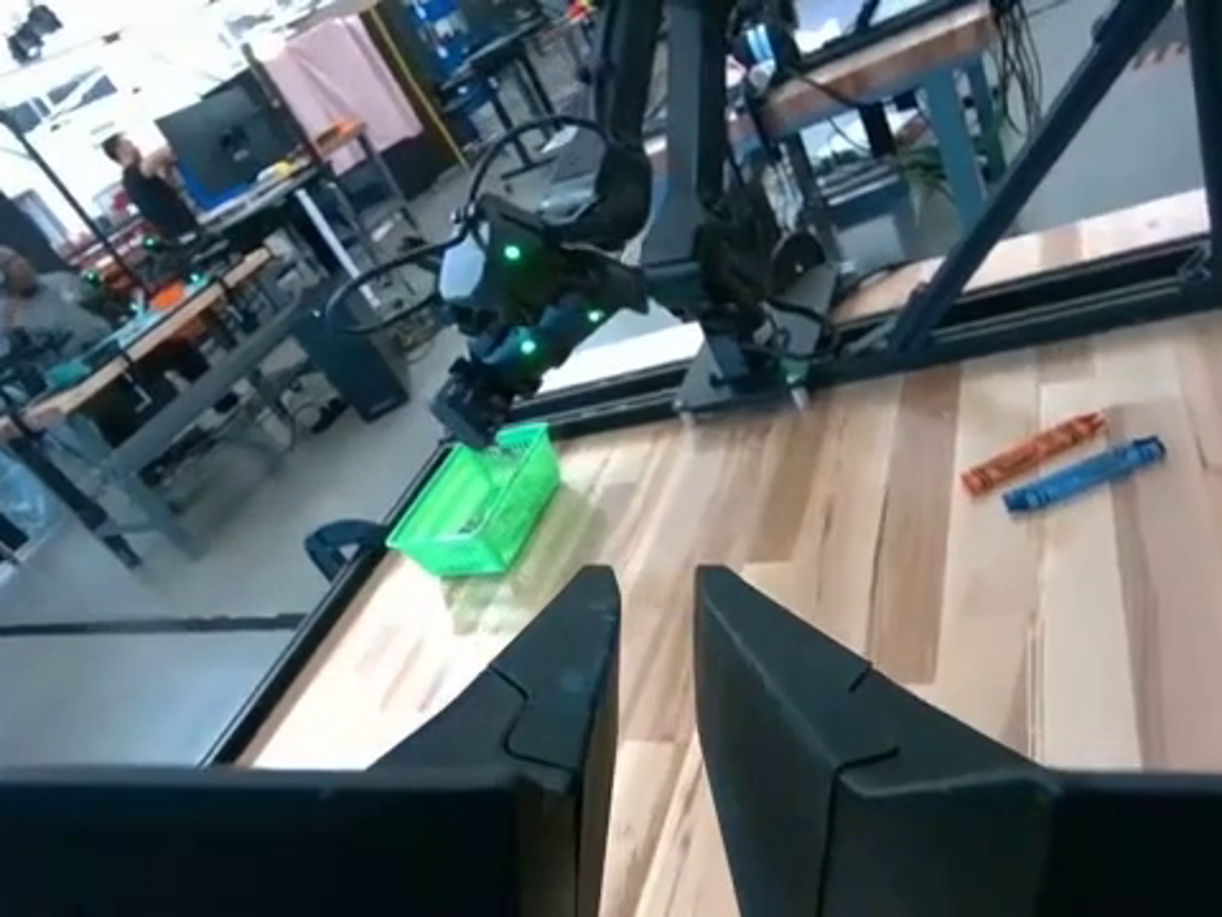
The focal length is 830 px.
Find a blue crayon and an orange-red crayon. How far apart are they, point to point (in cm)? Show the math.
Blue crayon: pixel (1144, 454), depth ≈ 47.6 cm
Orange-red crayon: pixel (1075, 431), depth ≈ 51.8 cm
Offset across the image ≈ 2.2 cm
Depth offset = 51.8 - 47.6 = 4.2 cm
Total distance = √(offset across the image² + depth offset²) = √(2.2² + 4.2²) = 4.7 cm
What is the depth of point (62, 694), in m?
3.111
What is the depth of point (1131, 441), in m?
0.486
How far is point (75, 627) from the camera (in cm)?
361.9
